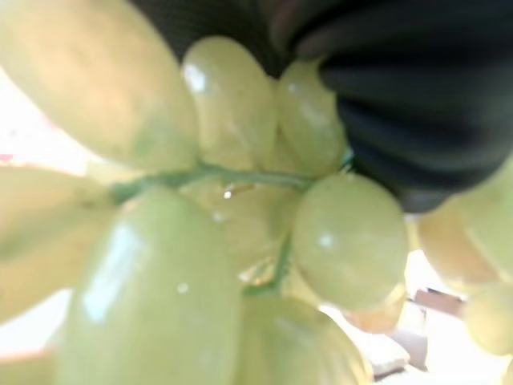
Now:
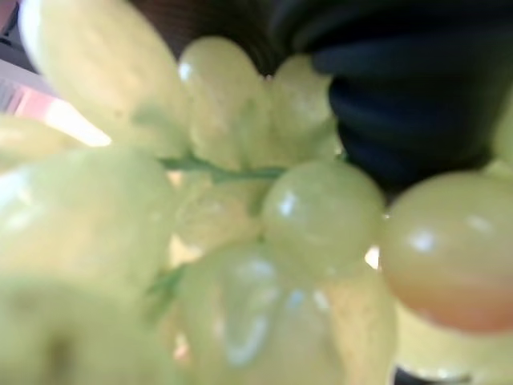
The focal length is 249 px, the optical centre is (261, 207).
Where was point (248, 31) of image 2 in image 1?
on the gripper
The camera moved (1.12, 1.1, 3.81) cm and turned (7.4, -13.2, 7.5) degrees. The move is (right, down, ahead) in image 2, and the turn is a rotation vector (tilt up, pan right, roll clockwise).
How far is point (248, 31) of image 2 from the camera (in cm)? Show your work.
Match in image 1: it moves with the camera, so can't triangulate
Estimated depth ≈ 6.4 cm
